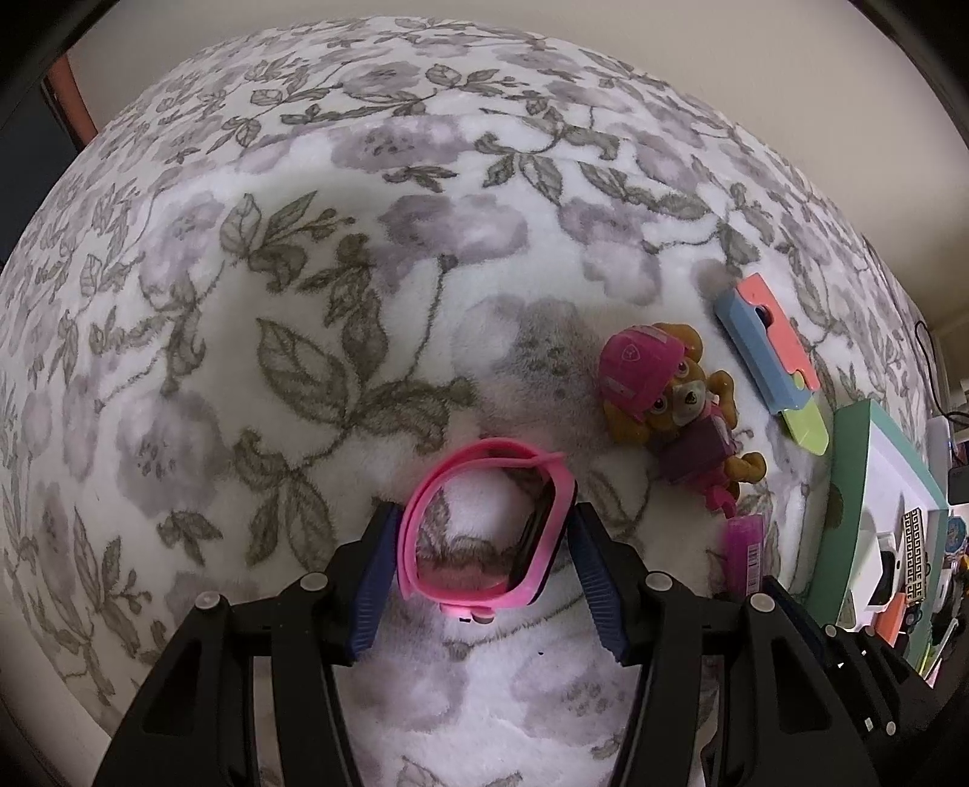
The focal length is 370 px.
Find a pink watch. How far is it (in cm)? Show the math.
Location: (543, 531)
Edges: (409, 501), (555, 551)
Size in the image = √((555 − 409)² + (551 − 501)²) = 154 px
Actual size ≈ 4.9 cm
Distance = focal length × actual size / size in the image = 370 × 4.9 / 154 = 11.8 cm
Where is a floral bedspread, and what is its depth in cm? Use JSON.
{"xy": [348, 250], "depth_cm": 14.5}
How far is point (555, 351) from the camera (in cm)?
14.3
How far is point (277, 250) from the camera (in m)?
0.142
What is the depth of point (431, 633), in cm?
11.5
